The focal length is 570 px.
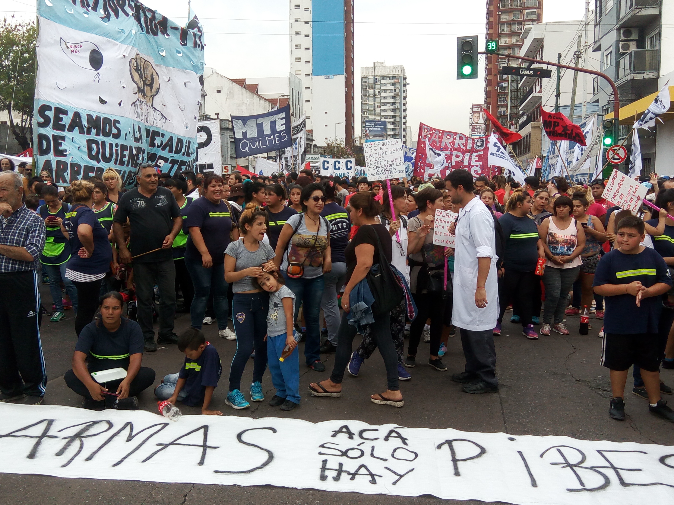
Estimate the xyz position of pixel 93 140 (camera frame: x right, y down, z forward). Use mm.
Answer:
(-3316, -1522, 7698)

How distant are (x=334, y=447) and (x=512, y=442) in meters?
1.30

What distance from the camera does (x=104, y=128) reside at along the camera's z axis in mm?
7918

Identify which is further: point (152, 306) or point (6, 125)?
point (6, 125)

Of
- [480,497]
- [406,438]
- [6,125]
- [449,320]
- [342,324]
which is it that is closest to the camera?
[480,497]

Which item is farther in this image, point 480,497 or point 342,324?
point 342,324

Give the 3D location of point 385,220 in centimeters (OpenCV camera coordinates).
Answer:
(51, -34, 608)

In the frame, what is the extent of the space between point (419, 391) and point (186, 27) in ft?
26.6

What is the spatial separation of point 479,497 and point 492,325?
2037mm

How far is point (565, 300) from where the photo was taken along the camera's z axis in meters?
7.56

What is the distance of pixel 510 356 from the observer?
6.48 metres

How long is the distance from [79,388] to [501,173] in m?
14.6

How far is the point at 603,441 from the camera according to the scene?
13.8 ft

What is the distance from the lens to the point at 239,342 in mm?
4849

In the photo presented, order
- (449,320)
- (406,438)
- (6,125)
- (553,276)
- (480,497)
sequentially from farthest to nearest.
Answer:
(6,125), (553,276), (449,320), (406,438), (480,497)

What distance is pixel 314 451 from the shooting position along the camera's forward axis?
13.1 feet

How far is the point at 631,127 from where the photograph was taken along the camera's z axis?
23.9 m

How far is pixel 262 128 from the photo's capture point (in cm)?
1444

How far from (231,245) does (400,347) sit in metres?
1.89

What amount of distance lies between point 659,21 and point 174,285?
29.3 meters

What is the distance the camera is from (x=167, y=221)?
21.5 ft

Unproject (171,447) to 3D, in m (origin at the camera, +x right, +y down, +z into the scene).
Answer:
(-1.18, 1.40, 4.06)
